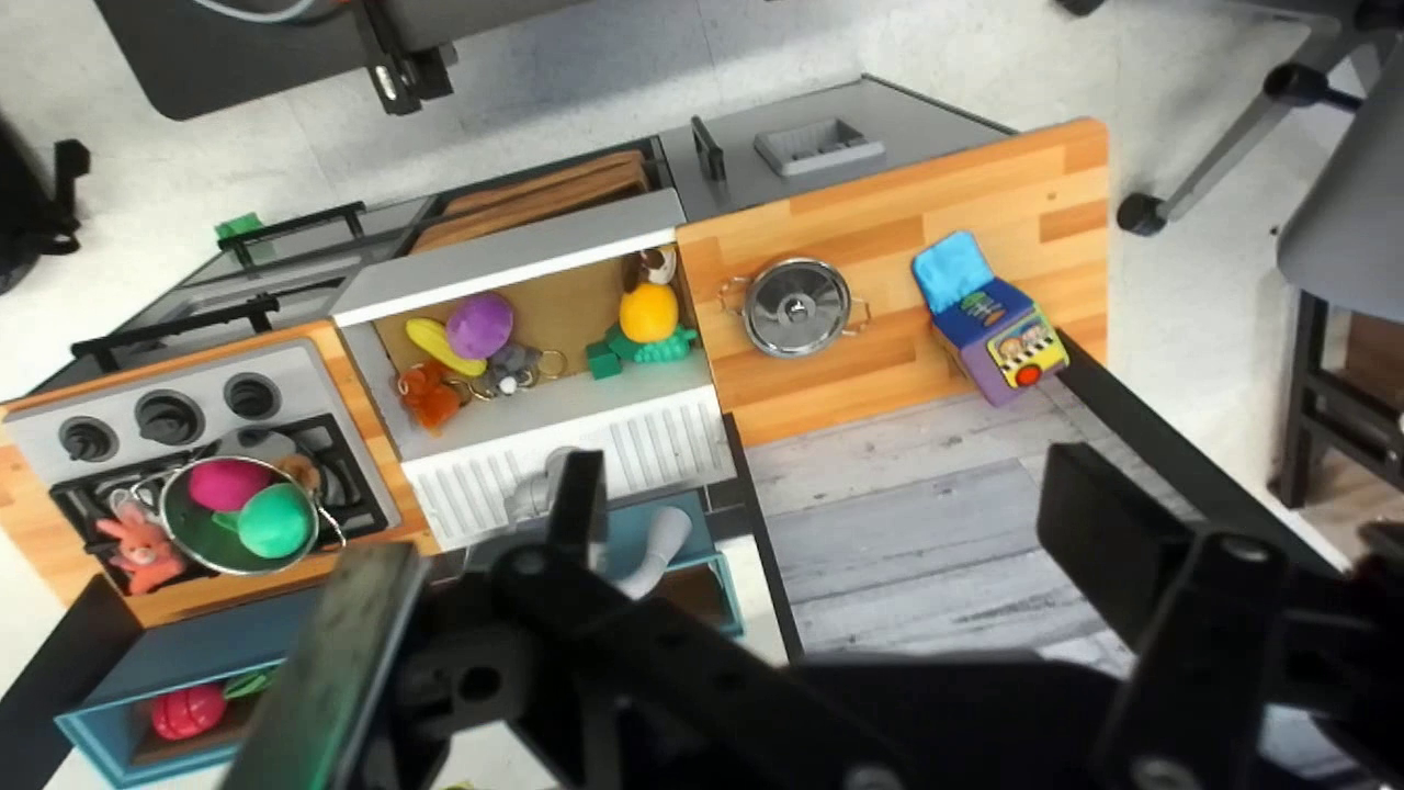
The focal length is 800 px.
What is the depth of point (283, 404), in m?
0.757
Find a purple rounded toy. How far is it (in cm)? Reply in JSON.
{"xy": [479, 322], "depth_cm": 80.8}
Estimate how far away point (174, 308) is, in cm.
99.8
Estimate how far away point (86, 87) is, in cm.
117.6
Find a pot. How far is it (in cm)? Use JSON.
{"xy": [796, 311], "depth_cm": 73.0}
